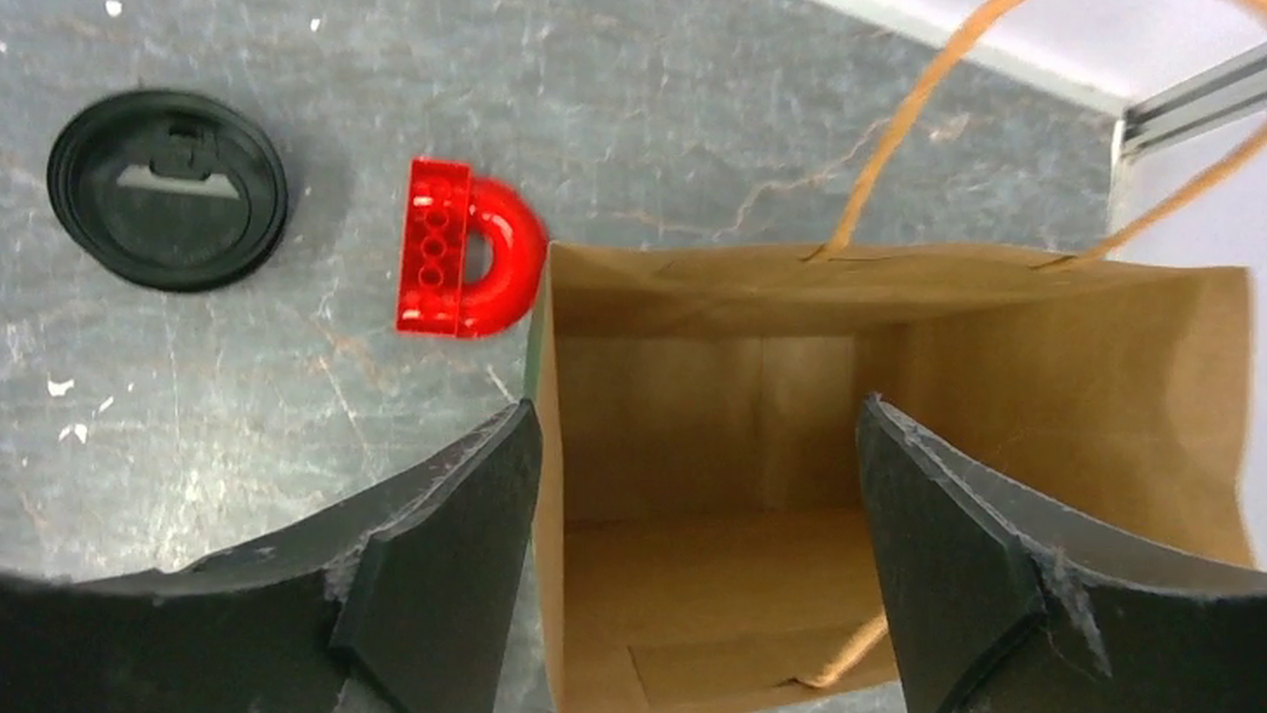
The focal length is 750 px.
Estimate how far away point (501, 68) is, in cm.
44.8
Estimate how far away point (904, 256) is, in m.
0.21
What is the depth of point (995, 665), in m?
0.08
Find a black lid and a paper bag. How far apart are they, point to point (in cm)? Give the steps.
Black lid: pixel (169, 195), depth ≈ 35.6 cm
Paper bag: pixel (1069, 360), depth ≈ 29.1 cm
Offset in the image plane ≈ 40.6 cm
Depth offset = 35.6 - 29.1 = 6.5 cm
Straight-line distance = sqrt(offset in the image plane^2 + depth offset^2) = sqrt(40.6^2 + 6.5^2) = 41.1 cm
